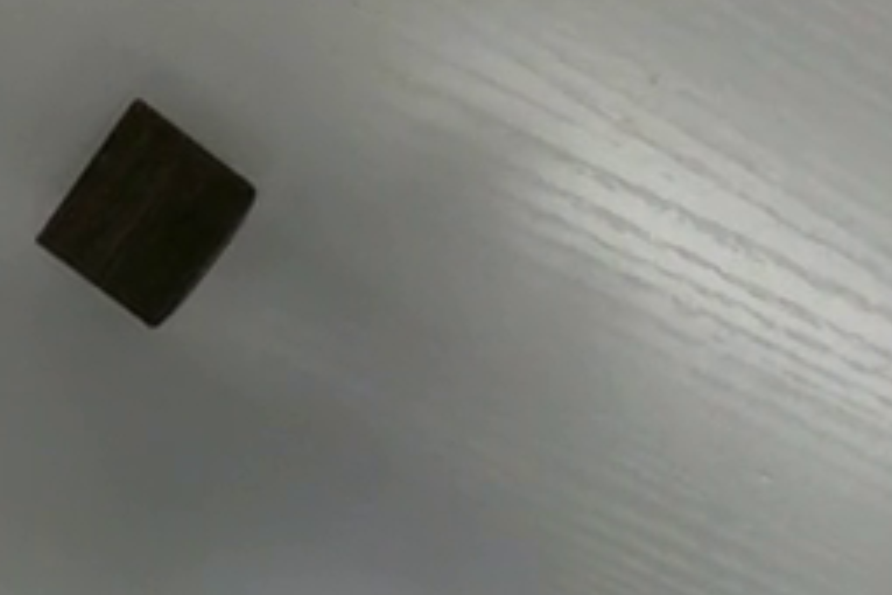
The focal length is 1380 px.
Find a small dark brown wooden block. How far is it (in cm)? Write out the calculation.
Position in the image: (152, 211)
Edges: (99, 284), (199, 149)
Size in pixels = sqrt((199 - 99)^2 + (284 - 149)^2) = 168 px
True size ≈ 3.3 cm
Depth = focal length * true size / size in pixels = 1380 * 3.3 / 168 = 27.1 cm
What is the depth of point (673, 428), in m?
0.301
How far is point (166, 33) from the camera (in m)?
0.281
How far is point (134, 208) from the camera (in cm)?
27.1
